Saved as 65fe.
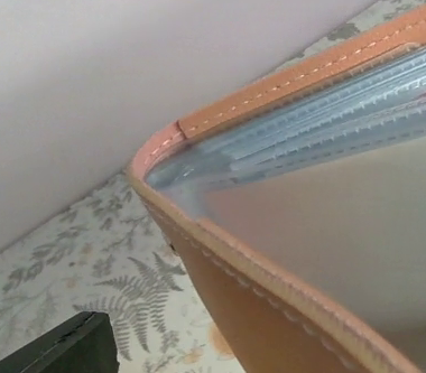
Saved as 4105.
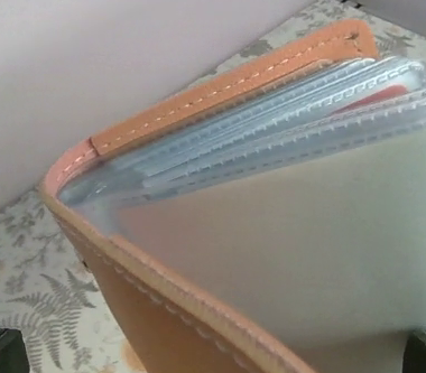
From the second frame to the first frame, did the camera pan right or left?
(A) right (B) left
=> (B) left
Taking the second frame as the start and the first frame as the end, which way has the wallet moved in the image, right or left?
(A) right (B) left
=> (A) right
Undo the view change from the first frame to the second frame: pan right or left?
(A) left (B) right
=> (A) left
